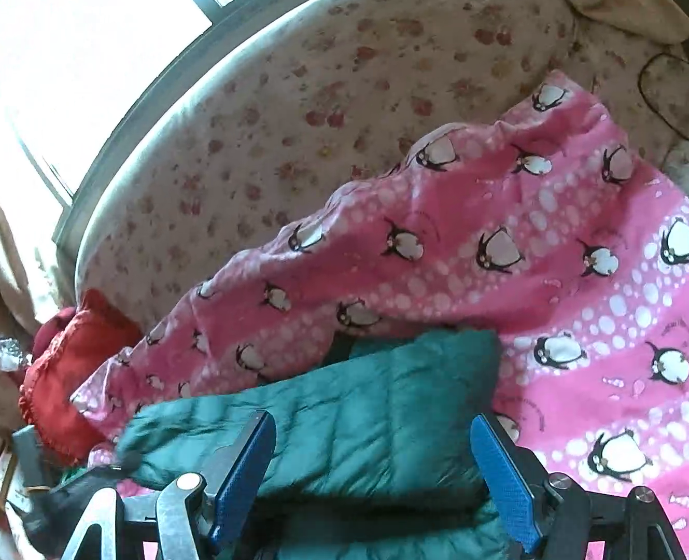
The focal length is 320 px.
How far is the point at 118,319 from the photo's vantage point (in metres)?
0.620

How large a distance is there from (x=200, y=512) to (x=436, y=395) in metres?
0.209

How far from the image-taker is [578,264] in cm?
27.8

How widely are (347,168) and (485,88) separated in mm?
213

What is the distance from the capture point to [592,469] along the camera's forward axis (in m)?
0.152

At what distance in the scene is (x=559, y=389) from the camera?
8.98 inches

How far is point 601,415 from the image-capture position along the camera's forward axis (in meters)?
0.183

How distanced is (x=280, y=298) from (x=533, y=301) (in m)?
0.315

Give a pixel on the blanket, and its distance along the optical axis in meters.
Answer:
(625, 338), 0.216 meters

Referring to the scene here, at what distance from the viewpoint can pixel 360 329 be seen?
397mm

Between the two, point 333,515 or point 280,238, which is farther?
point 280,238

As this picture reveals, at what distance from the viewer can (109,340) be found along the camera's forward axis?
1.939ft

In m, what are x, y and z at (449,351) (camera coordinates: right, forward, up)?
(0.094, 0.270, -0.062)

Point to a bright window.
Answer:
[81,69]

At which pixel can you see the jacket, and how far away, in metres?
(366, 421), 0.240 metres

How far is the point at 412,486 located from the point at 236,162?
0.450 meters

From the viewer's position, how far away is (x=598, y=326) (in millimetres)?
247

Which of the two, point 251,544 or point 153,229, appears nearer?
point 251,544

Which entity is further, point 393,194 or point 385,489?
point 393,194

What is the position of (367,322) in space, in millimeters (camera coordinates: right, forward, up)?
(29, 391, -52)
